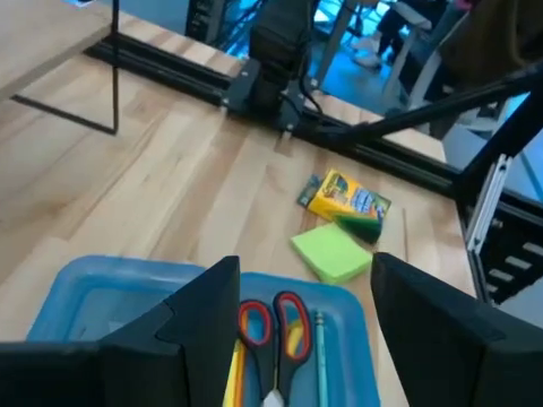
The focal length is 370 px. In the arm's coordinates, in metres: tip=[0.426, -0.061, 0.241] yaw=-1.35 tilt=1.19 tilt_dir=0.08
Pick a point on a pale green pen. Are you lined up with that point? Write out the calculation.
Pale green pen: at (320, 353)
Going straight down, the gripper lands: below the picture
Gap right in the picture ≈ 0.119 m
Gap up in the picture ≈ 0.096 m
Picture right, in the arm's axes = (cos(yaw), sin(yaw)) = (cos(-1.35), sin(-1.35)) = (0.219, -0.976)
Picture up, in the arm's axes = (-sin(yaw), cos(yaw)) = (0.976, 0.219)
Move = gap right * picture right + gap up * picture up = 0.119 * (0.219, -0.976) + 0.096 * (0.976, 0.219) = (0.120, -0.095) m
New position = tip + move = (0.426, -0.061) + (0.120, -0.095) = (0.546, -0.156) m
Length of the move = sqrt(0.120^2 + (-0.095)^2) = 0.153 m
Lined up (within 0.02 m)? 0.153 >= 0.02, so no
